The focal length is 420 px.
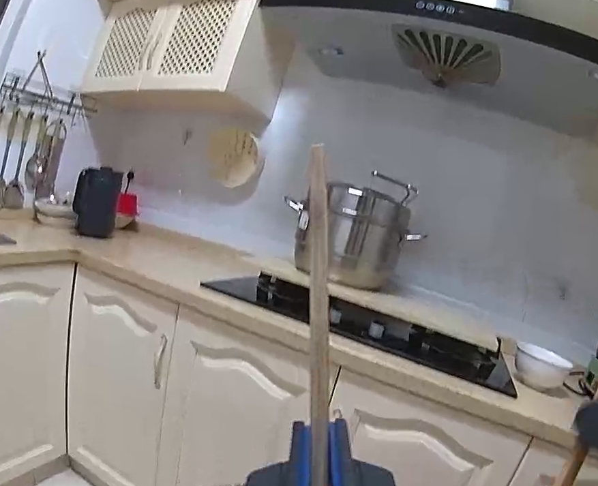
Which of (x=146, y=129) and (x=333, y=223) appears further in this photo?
(x=146, y=129)

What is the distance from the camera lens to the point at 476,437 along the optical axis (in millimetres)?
668

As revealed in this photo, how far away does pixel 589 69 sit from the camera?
697mm

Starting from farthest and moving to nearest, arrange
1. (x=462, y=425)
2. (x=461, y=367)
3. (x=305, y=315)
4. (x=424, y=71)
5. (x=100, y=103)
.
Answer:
(x=100, y=103)
(x=424, y=71)
(x=305, y=315)
(x=461, y=367)
(x=462, y=425)

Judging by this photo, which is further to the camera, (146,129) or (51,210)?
(146,129)

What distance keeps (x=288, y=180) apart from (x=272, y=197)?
3.30 inches

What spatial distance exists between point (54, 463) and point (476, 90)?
182.2 cm

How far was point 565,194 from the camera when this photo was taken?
1.10 m

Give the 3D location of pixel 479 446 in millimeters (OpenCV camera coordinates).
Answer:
(341, 368, 664)

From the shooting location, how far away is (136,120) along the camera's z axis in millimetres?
1746

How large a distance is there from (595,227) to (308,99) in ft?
3.41

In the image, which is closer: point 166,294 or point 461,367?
point 461,367

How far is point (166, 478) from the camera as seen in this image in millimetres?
952

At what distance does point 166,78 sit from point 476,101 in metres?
1.01

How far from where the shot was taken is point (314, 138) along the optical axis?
4.705ft

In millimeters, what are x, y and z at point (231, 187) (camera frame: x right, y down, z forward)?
(-249, -212, 1547)

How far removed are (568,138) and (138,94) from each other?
1455 millimetres

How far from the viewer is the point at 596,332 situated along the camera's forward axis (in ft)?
3.40

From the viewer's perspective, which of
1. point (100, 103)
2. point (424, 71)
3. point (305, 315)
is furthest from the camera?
point (100, 103)

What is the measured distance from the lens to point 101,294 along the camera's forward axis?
1032mm

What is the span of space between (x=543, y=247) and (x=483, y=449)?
0.72 m

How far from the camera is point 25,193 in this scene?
1.37 metres

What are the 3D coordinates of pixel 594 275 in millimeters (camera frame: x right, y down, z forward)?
(894, 53, 1052)
